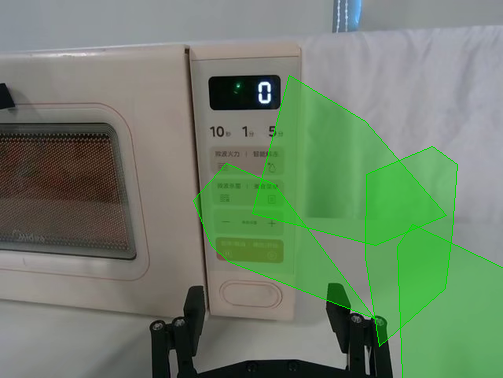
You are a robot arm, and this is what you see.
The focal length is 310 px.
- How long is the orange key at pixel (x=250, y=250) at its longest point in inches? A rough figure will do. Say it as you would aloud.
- Two inches
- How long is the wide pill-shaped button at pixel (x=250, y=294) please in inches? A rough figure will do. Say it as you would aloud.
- Two inches
